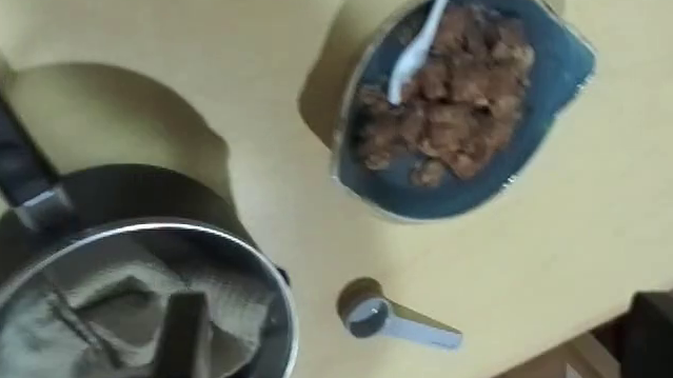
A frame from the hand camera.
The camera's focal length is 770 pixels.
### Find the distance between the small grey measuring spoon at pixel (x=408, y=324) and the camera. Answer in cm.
66.7

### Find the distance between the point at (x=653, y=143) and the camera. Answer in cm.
71.8

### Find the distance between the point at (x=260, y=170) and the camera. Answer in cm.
55.5

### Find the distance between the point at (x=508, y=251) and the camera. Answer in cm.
70.2

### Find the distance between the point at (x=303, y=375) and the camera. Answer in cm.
66.1

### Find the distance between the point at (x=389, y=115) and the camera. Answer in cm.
55.9

